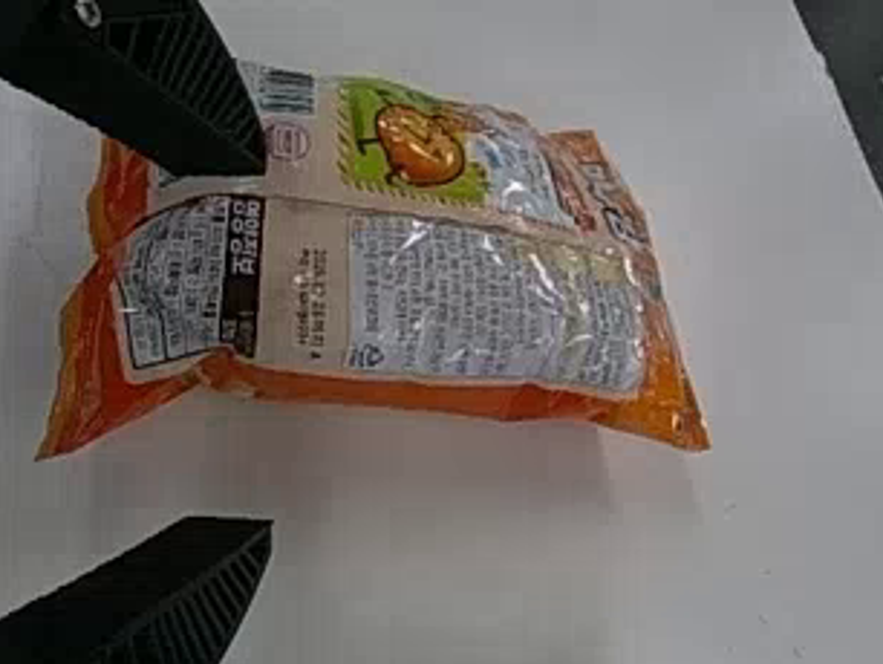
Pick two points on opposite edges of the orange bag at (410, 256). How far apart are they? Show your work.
Physical span: about 20.6 cm
Opposite edges: (94, 260), (653, 253)
Span in pixels = sqrt((653 - 94)^2 + (260 - 253)^2) = 559 px
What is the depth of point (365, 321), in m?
0.190
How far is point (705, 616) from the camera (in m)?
0.266
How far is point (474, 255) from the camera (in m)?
0.213
